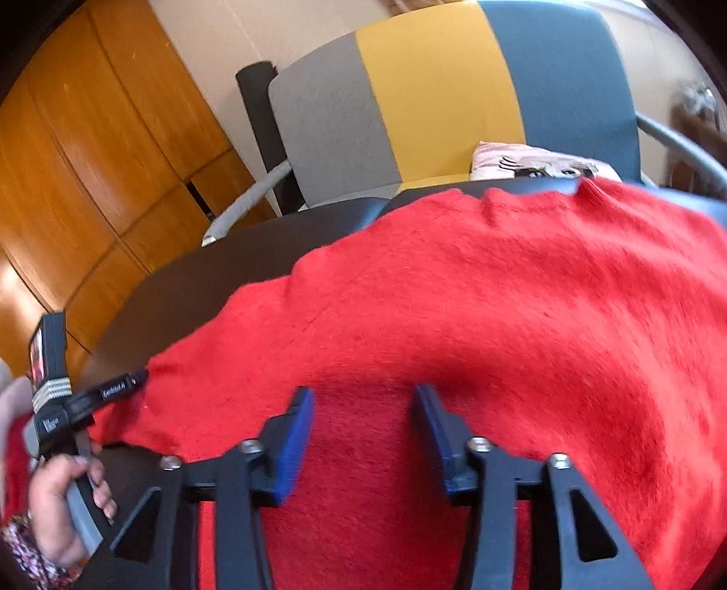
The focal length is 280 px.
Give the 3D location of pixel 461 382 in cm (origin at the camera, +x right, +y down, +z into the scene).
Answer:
(4.3, 2.9, 11.4)

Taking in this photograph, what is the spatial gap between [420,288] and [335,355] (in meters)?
0.059

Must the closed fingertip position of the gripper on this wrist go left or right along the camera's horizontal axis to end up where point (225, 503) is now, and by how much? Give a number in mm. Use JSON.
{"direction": "left", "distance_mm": 35}

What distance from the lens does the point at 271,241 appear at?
35.5cm

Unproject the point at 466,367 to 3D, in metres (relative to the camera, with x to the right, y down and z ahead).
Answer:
(0.045, 0.022, 0.115)

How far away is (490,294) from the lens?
134 millimetres

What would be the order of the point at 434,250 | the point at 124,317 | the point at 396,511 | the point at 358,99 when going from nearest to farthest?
the point at 396,511, the point at 434,250, the point at 124,317, the point at 358,99

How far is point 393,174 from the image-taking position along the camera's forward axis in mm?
768

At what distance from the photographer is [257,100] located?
2.545 ft

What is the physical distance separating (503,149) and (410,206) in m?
0.566

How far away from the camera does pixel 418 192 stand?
287 mm

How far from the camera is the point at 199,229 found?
101.6 cm

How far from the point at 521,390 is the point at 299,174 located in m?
1.005

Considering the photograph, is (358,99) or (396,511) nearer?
(396,511)

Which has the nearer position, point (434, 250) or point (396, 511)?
point (396, 511)

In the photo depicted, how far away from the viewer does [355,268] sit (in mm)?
187

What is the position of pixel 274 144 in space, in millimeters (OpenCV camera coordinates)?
(-345, -668, 889)

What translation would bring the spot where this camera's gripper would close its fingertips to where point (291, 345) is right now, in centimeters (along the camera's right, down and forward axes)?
(-4.4, -1.9, 3.3)

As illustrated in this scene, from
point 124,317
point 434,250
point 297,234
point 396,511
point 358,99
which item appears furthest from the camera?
point 358,99

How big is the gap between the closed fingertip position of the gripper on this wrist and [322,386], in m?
0.023

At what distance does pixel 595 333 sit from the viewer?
0.320 feet

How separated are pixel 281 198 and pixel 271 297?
1012 millimetres

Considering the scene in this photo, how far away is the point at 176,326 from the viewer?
32.4cm

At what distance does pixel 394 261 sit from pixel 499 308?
0.249ft

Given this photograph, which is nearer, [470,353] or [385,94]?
[470,353]

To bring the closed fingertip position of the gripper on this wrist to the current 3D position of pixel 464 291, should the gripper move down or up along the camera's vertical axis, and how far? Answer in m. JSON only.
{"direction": "up", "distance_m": 0.050}

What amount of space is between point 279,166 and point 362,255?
88.8cm
